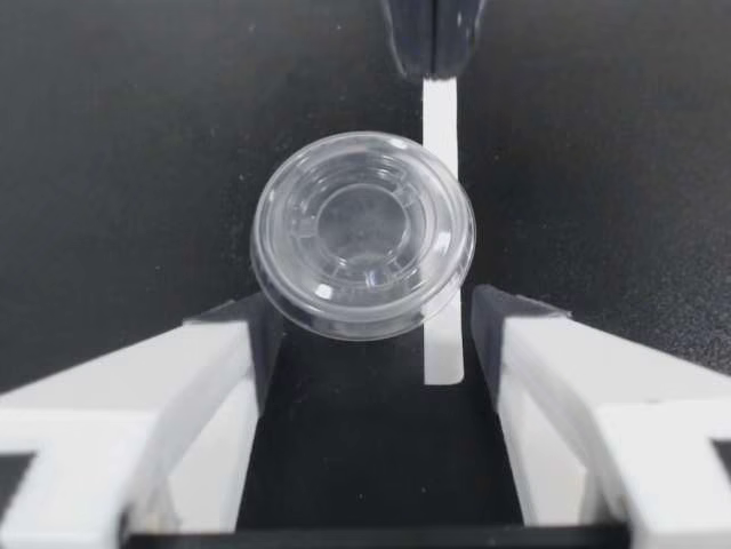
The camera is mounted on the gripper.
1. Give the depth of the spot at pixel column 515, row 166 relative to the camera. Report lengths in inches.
I'd say 7.2 inches.
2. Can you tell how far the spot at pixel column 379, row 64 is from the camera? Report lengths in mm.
It's roughly 197 millimeters from the lens.
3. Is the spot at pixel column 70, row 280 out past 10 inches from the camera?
no
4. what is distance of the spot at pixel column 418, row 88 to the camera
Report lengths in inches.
Approximately 7.6 inches.
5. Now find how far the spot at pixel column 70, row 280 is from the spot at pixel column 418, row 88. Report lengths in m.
Around 0.100 meters.
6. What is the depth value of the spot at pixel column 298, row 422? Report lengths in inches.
The depth is 6.3 inches.
